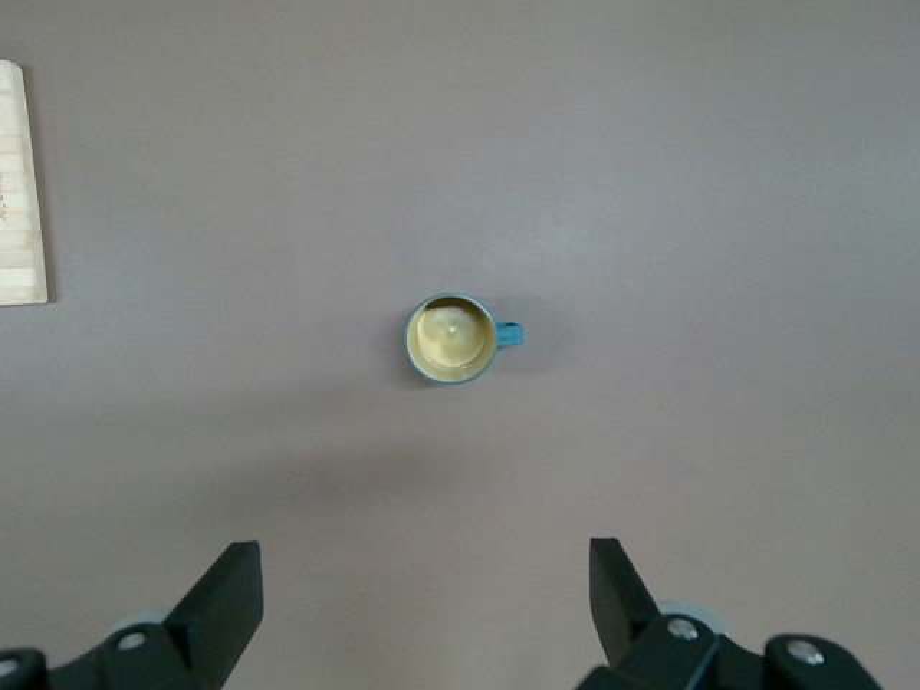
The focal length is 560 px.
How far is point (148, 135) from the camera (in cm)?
56.5
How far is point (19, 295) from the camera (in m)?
0.56
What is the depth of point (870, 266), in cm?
58.6
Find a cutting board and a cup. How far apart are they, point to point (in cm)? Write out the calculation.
Cutting board: at (23, 286), depth ≈ 56.1 cm
Cup: at (454, 338), depth ≈ 58.2 cm
Offset in the image plane ≈ 44.2 cm
Depth offset = 58.2 − 56.1 = 2.1 cm
Straight-line distance = √(offset in the image plane² + depth offset²) = √(44.2² + 2.1²) = 44.2 cm
